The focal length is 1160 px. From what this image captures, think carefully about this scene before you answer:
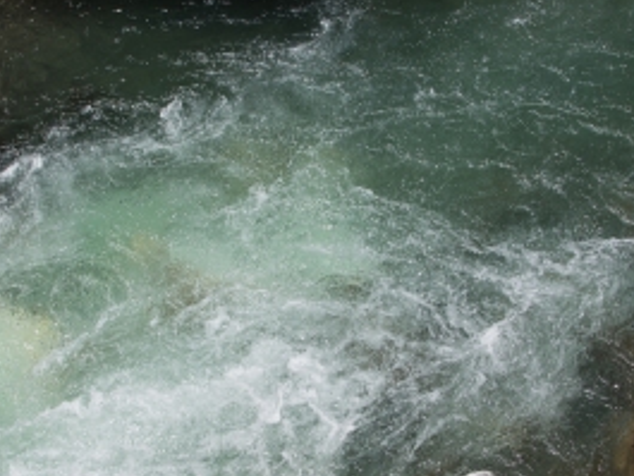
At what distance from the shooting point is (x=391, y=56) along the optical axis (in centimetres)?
827

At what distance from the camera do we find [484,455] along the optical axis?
5.53 metres

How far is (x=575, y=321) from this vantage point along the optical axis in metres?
6.17

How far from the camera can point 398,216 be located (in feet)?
22.6

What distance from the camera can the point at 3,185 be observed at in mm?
7228

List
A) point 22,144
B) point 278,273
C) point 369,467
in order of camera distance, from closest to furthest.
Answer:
point 369,467 → point 278,273 → point 22,144

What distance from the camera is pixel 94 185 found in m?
7.20

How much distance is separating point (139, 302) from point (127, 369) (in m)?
0.51

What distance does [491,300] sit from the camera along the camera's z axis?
6278 mm

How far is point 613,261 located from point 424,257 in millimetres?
1055

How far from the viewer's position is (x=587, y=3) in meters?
8.75

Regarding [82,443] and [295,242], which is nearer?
[82,443]

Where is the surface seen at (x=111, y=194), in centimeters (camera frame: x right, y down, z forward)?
(-127, -26, 710)

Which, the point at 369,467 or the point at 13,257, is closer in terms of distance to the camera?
the point at 369,467

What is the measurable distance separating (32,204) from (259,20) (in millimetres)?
2565

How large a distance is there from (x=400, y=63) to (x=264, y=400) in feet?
10.9

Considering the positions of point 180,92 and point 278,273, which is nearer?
point 278,273

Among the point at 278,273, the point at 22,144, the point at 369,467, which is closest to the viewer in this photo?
the point at 369,467

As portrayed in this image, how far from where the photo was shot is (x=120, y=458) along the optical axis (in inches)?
214

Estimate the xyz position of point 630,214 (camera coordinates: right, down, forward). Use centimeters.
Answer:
(184, -14, 685)

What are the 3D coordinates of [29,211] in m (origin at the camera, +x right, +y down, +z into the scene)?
(-1.74, -0.16, 7.00)

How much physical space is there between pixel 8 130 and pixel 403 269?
2984 mm

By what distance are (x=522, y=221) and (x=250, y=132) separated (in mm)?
1891
